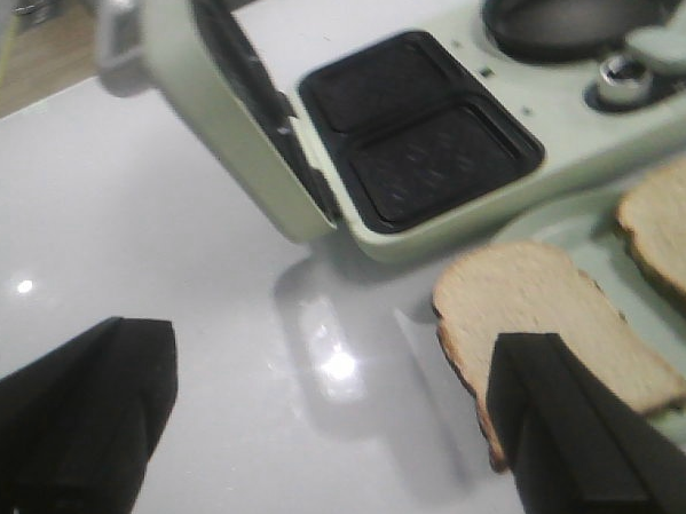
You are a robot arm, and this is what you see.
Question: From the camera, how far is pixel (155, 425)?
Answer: Approx. 97 mm

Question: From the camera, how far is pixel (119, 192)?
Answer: Approx. 618 mm

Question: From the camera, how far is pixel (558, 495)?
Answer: Approx. 78 mm

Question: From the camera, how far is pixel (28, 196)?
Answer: Approx. 668 mm

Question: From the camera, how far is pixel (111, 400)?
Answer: Approx. 84 mm

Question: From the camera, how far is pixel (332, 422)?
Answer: Approx. 383 mm

